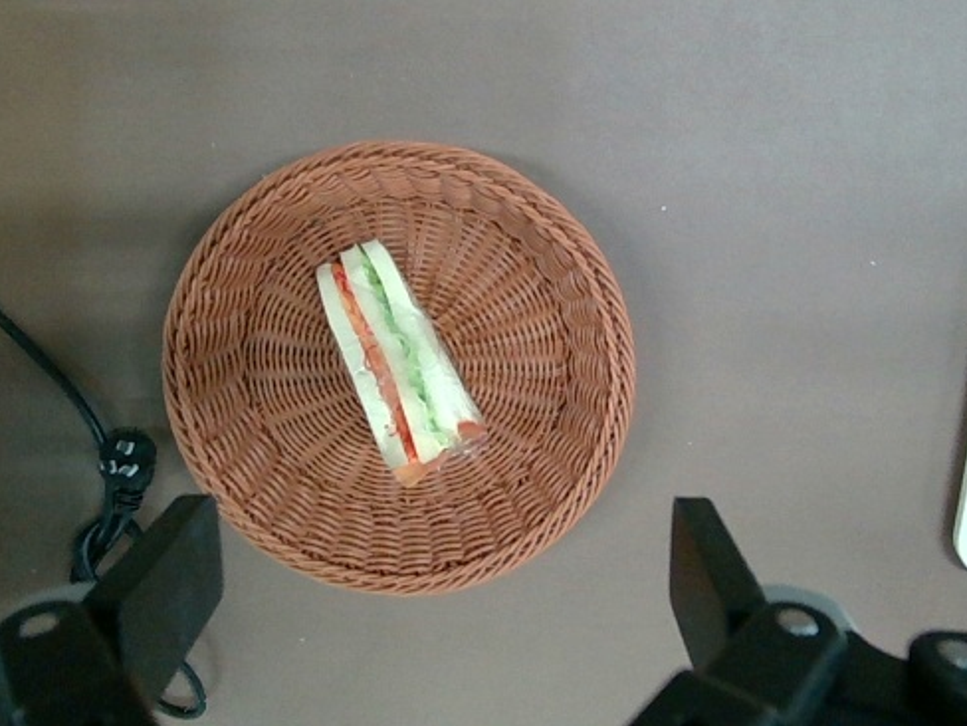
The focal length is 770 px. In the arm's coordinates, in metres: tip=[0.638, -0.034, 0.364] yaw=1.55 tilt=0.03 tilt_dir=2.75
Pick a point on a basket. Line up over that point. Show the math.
Basket: pixel (524, 252)
Spot straight below the gripper: (481, 270)
Offset right in the picture ≈ 0.028 m
Offset up in the picture ≈ 0.011 m
Picture right, in the arm's axes = (cos(yaw), sin(yaw)) = (cos(1.55), sin(1.55)) = (0.021, 1.000)
Picture up, in the arm's axes = (-sin(yaw), cos(yaw)) = (-1.000, 0.021)
Move = offset right × picture right + offset up × picture up = 0.028 × (0.021, 1.000) + 0.011 × (-1.000, 0.021) = (-0.010, 0.028) m
New position = tip + move = (0.638, -0.034) + (-0.010, 0.028) = (0.628, -0.006) m
Distance to move = √((-0.010)² + 0.028²) = 0.030 m
Lined up before moving (within 0.02 m)? 0.030 ≥ 0.02, so no
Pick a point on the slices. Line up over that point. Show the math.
Slices: pixel (397, 383)
Spot straight below the gripper: (481, 270)
Offset right in the picture ≈ -0.047 m
Offset up in the picture ≈ -0.053 m
Picture right, in the arm's axes = (cos(yaw), sin(yaw)) = (cos(1.55), sin(1.55)) = (0.021, 1.000)
Picture up, in the arm's axes = (-sin(yaw), cos(yaw)) = (-1.000, 0.021)
Move = offset right × picture right + offset up × picture up = -0.047 × (0.021, 1.000) + (-0.053) × (-1.000, 0.021) = (0.052, -0.048) m
New position = tip + move = (0.638, -0.034) + (0.052, -0.048) = (0.690, -0.082) m
Distance to move = √(0.052² + (-0.048)²) = 0.071 m
Lined up before moving (within 0.02 m)? 0.071 ≥ 0.02, so no
